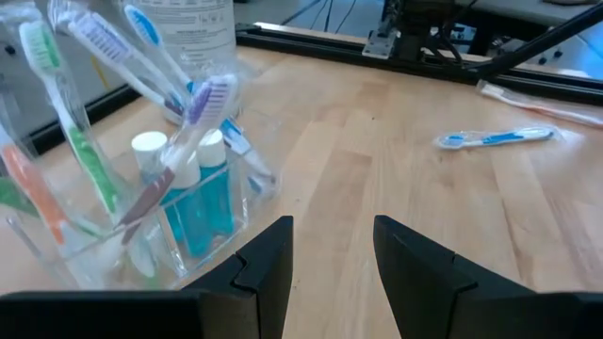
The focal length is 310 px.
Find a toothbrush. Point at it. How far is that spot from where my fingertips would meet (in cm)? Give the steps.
Where the fingertips would meet: pixel (332, 225), depth: about 11.0 cm
Toothbrush: pixel (42, 55), depth: about 17.8 cm
Forward = object depth - fingertip depth = 17.8 - 11.0 = 6.8 cm
Right of the fingertips: about -16.3 cm
Down from the fingertips: about -8.8 cm
Straight-line distance = sqrt(forward^2 + right^2 + down^2) = sqrt(6.8^2 + (-16.3)^2 + (-8.8)^2) = 19.7 cm
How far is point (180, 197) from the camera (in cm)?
19.2
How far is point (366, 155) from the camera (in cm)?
36.3
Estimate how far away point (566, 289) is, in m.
0.239
